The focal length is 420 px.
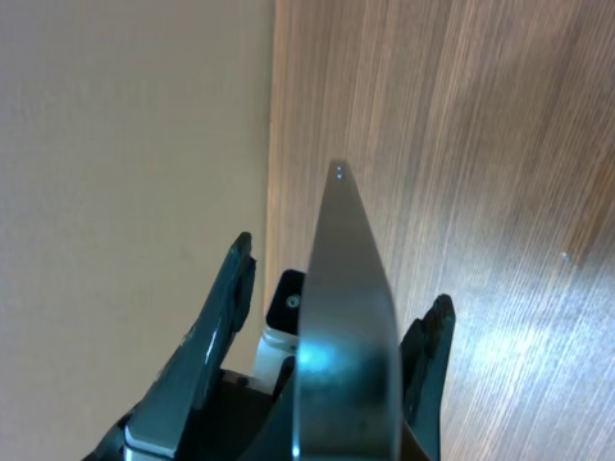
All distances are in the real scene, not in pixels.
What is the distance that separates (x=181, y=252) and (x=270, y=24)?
0.299 m

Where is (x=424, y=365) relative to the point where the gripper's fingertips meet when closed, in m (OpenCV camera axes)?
(0.035, 0.013, 0.050)

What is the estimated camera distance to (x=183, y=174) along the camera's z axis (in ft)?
1.635

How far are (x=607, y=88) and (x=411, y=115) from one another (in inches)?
6.25

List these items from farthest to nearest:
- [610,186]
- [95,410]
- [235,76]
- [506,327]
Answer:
[95,410]
[235,76]
[506,327]
[610,186]

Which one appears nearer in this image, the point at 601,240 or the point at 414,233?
the point at 601,240

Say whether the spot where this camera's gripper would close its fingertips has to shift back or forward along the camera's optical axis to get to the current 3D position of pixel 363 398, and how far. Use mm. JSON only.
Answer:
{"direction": "back", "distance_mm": 36}

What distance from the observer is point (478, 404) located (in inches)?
15.63

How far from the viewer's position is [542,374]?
339 mm

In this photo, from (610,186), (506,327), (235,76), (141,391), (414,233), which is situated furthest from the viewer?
(141,391)

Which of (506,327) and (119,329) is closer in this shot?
(506,327)

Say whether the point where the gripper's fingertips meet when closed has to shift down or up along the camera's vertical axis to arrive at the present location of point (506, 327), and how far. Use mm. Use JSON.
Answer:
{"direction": "down", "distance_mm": 51}

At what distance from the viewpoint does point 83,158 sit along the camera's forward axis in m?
0.422

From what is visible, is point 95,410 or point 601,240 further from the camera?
point 95,410

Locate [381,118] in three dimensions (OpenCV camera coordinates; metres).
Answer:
(0.073, -0.111, 0.406)

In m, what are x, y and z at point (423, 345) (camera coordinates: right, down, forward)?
(0.042, 0.041, 0.148)

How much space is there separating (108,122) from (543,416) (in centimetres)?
49.1

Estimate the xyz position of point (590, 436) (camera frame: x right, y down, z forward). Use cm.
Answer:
(23.0, 16.7, 31.9)

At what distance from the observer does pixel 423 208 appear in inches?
15.48

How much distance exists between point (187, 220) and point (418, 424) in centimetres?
43.3

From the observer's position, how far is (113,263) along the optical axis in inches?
19.03

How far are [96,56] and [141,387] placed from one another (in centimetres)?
41.5

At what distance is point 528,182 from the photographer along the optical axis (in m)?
0.310

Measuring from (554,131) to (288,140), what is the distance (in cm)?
31.4

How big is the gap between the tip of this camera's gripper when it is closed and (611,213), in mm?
274

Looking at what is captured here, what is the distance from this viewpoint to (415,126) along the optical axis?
0.378 meters

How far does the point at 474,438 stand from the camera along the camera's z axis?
412 mm
